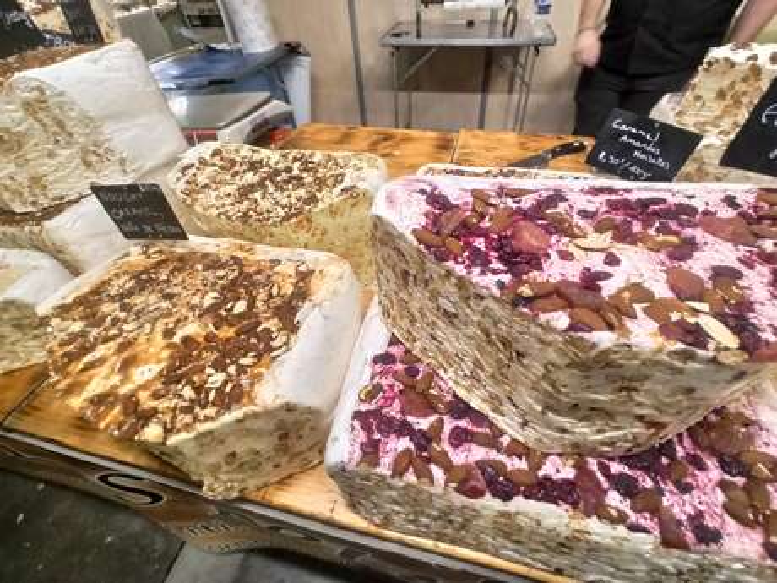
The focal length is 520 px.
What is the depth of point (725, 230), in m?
0.299
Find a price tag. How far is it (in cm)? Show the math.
Position in the image: (641, 147)
Opposite edges: (593, 146), (693, 149)
Size in the image = √((693 - 593)² + (149 - 146)²) = 100 px
True size ≈ 9.5 cm
Distance from the camera = focal length × true size / size in the image = 520 × 9.5 / 100 = 49.4 cm
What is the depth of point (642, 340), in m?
0.259
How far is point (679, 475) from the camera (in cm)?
32.4
